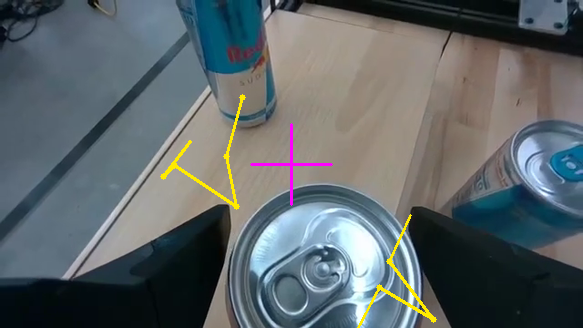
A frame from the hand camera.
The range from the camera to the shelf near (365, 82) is 286 millimeters.
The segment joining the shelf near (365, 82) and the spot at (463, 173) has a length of 128 millimeters.
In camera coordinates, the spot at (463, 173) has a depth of 280 millimeters.
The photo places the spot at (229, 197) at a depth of 233 millimeters.
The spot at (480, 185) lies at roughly 161 millimeters from the camera.
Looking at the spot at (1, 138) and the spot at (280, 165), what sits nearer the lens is the spot at (280, 165).
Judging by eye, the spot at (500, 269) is 65 millimeters from the camera.
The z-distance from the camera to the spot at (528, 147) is 140 millimeters.
